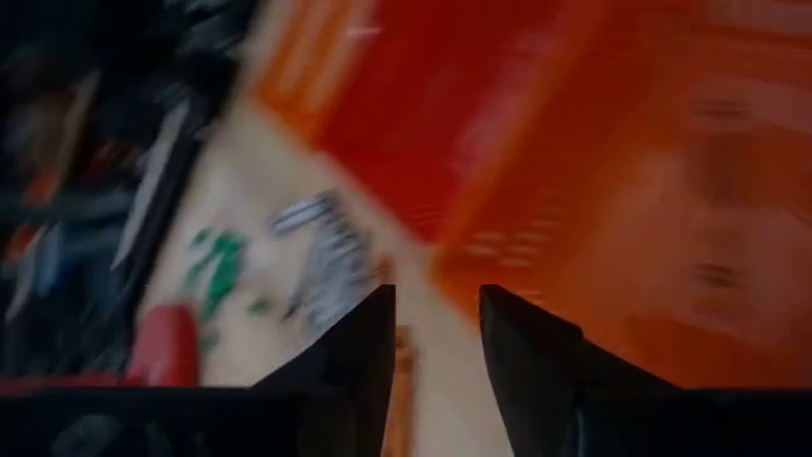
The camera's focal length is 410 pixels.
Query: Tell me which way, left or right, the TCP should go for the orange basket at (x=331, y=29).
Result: The answer is left.
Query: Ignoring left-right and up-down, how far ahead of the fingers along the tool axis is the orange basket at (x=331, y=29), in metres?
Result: About 0.247 m, forward only.
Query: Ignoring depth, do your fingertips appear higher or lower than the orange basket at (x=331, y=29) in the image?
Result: The fingertips are lower in the image.
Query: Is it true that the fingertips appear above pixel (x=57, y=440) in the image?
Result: Yes.
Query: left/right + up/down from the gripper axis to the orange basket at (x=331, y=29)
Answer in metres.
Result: Move the gripper 0.069 m left and 0.094 m up.
